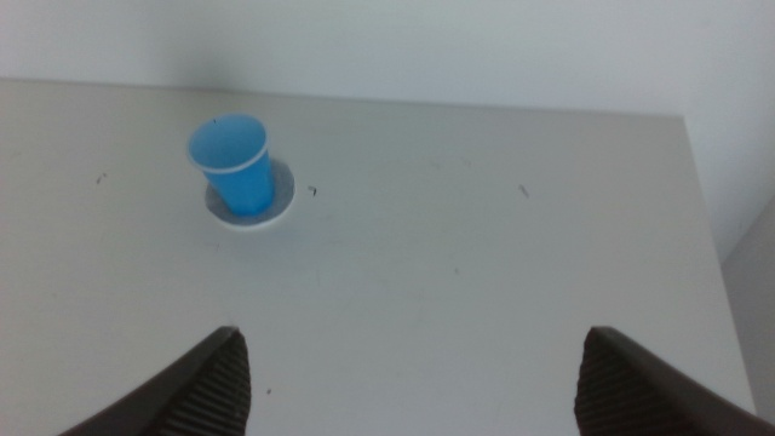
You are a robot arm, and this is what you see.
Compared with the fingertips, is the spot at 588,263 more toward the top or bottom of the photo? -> top
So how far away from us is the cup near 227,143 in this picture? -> 47.5cm
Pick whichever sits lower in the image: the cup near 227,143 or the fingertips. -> the fingertips
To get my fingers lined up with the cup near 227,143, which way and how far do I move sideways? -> left 14.7cm
